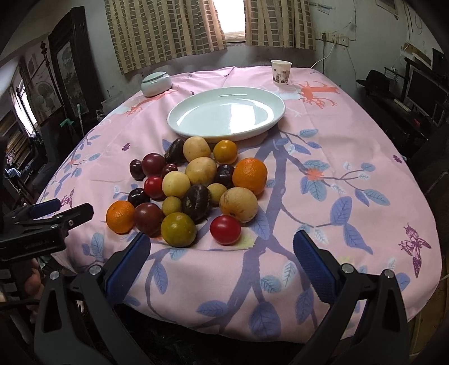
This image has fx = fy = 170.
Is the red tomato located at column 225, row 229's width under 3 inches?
yes

